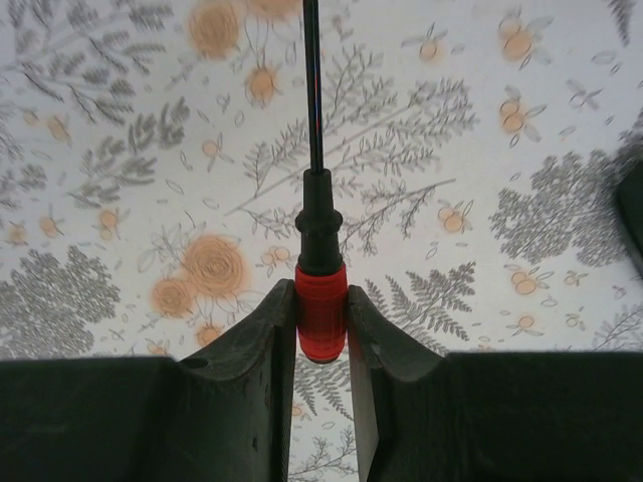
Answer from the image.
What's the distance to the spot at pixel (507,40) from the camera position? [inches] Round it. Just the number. 8
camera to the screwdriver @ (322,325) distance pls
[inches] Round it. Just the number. 5
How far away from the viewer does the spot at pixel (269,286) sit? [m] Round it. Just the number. 0.26
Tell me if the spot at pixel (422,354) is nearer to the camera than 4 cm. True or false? False.
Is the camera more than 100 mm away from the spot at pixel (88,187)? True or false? True.
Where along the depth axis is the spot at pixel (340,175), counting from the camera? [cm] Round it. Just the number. 23
